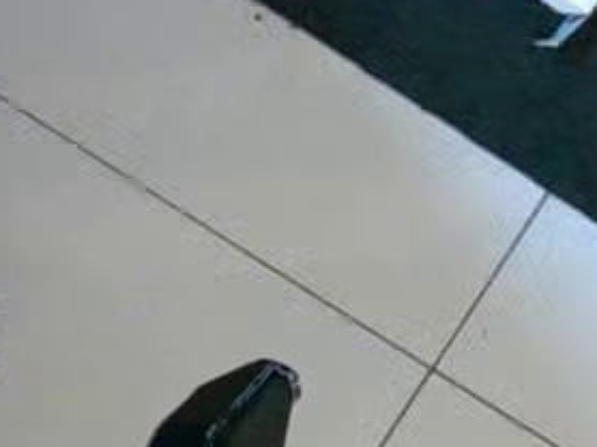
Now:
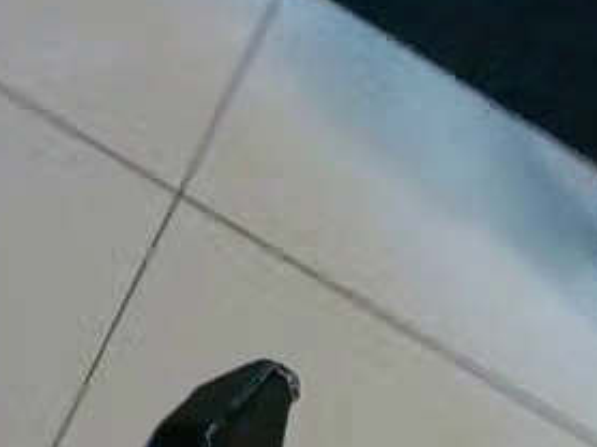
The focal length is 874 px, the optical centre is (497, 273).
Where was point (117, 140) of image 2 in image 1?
[379, 321]
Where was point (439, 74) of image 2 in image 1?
out of view
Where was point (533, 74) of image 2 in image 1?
out of view
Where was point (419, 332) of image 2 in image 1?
out of view
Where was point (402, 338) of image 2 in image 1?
out of view
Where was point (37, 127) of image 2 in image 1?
[308, 306]
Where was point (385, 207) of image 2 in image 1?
out of view
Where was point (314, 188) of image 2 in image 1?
[558, 373]
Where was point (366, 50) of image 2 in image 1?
out of view
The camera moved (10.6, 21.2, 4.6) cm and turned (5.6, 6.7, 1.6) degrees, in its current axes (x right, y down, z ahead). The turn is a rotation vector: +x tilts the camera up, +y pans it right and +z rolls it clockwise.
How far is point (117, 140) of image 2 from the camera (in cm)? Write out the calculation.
Same point in image 1: (379, 321)
Lens distortion: small
With the camera's turn undone = (379, 321) rotated by (-5.6, -6.7, -1.6) degrees = (274, 415)
Shift in y = 415 − 140 = 275 px
Pixels from centre = 415 − 273 = 142 px
Depth = (focal length × move down − pixels from centre × move ahead) / shift = (874 × 21.2 − 142 × 4.6) / 275 = (18528.8 − 653.2) / 275 = 17875.6 / 275 = 65.0 cm
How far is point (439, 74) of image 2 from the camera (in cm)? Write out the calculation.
Same point in image 1: out of view, so can't triangulate
Depth by eye ≈ 61.6 cm
